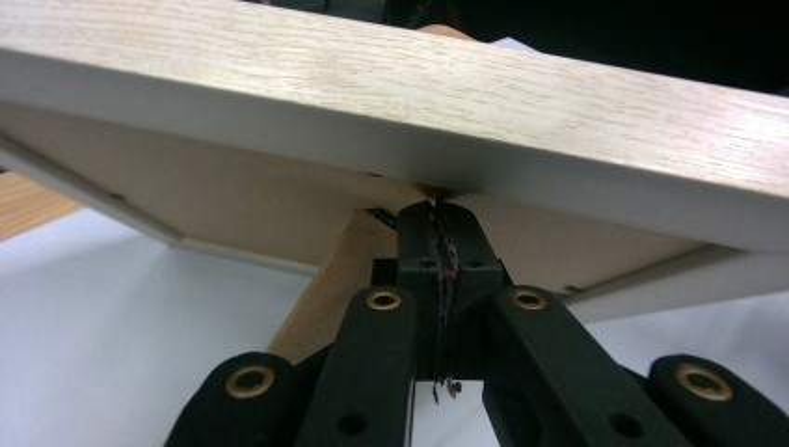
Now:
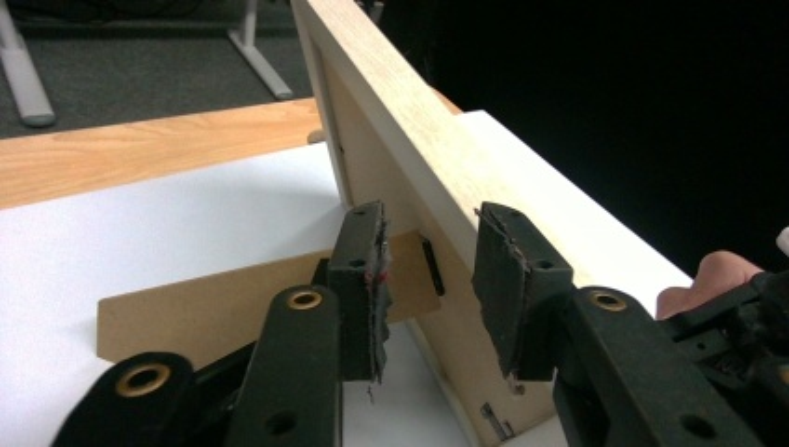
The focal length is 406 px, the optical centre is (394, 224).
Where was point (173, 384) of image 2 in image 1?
on the gripper
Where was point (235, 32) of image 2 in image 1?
hidden
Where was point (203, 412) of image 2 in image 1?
on the gripper
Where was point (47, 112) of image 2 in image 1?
hidden
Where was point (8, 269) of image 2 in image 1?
out of view
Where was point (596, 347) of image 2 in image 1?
on the gripper
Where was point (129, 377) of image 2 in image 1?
on the gripper
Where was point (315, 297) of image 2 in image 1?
on the gripper
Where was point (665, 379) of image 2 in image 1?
on the gripper
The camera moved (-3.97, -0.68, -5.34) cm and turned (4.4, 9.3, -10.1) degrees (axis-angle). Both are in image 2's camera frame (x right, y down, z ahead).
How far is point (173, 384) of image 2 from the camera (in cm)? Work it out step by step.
Match in image 1: it moves with the camera, so can't triangulate
Depth ~ 5.4 cm
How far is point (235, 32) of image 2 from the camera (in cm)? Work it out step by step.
Match in image 1: hidden, so can't triangulate
Depth ~ 172.8 cm
